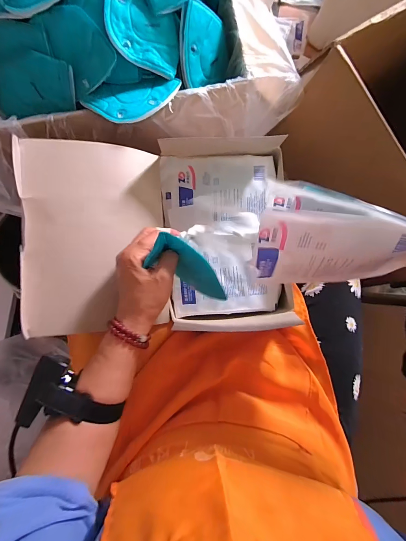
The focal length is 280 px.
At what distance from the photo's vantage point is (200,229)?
335 millimetres

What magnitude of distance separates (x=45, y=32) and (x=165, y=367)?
1.631 feet

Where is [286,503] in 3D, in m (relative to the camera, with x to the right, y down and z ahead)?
(0.071, 0.197, 0.234)

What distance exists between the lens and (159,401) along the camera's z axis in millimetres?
383

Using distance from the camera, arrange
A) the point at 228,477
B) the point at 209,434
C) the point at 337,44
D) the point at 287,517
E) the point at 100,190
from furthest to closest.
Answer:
1. the point at 337,44
2. the point at 100,190
3. the point at 209,434
4. the point at 228,477
5. the point at 287,517

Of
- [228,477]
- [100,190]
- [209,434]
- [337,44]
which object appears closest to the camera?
[228,477]

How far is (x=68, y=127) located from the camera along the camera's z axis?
401 mm

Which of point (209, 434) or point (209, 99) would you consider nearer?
point (209, 434)

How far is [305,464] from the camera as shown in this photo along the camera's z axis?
0.334 metres

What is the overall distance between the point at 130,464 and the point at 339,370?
32.1 centimetres

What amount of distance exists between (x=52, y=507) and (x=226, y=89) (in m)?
0.536

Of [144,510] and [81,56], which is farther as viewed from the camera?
[81,56]

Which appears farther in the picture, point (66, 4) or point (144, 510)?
point (66, 4)

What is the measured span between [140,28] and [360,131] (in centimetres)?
36.1

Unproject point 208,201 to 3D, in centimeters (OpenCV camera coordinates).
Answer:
(0.9, -11.1, 44.4)

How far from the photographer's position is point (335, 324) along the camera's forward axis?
1.416 feet

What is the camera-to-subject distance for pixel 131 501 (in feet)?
0.810

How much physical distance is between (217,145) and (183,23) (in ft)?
0.550

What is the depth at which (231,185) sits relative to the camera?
446 mm

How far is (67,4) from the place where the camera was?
36.2cm

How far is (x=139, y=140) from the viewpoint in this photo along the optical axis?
1.487 feet

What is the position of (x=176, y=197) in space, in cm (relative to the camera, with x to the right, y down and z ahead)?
(-4.2, -11.7, 44.3)

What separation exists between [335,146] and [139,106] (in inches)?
12.95
